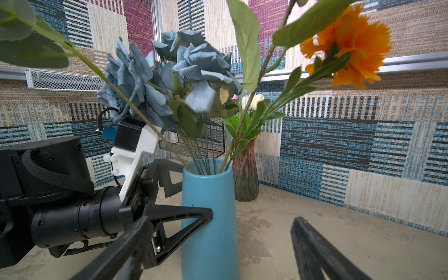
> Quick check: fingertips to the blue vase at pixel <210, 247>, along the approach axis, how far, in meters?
0.065 meters
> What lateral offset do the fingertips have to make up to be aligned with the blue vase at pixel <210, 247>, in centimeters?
left by 1.3 centimeters
